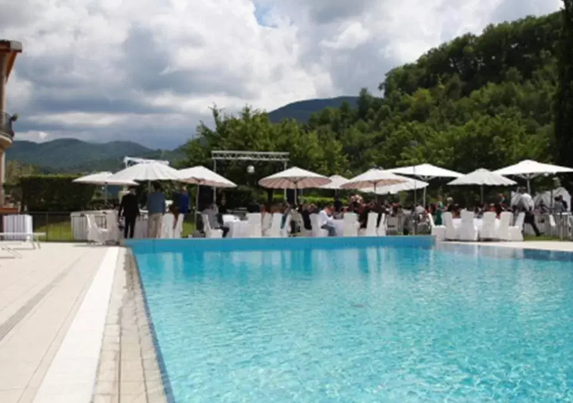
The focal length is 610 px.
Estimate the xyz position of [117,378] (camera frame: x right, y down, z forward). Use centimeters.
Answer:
(-109, 114, 396)

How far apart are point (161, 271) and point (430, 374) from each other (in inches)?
306

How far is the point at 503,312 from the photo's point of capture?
276 inches

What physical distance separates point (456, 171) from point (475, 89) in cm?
3566

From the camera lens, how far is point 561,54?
2558cm

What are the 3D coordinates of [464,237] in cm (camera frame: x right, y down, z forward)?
(545, 111, 1870)

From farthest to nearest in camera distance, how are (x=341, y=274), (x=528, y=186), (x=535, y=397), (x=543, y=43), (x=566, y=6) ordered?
(x=543, y=43)
(x=566, y=6)
(x=528, y=186)
(x=341, y=274)
(x=535, y=397)

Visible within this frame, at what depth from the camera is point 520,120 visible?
47599 millimetres

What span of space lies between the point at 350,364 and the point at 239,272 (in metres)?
6.69

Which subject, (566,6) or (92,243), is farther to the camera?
(566,6)

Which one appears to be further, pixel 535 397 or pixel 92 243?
pixel 92 243

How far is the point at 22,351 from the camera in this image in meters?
4.39

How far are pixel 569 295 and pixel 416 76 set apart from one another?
6682 cm

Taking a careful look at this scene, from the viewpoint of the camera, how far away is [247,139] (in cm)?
3350

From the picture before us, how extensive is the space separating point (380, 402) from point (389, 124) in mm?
60755

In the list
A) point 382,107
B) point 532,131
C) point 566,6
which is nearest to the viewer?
point 566,6

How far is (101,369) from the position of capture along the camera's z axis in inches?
163

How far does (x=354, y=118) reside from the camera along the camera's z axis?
78881 mm

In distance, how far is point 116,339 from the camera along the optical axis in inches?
200

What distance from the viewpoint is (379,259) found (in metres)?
14.2

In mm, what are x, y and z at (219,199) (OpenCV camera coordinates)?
(-3227, -84, 29698)

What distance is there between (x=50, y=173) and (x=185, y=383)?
36.6 m
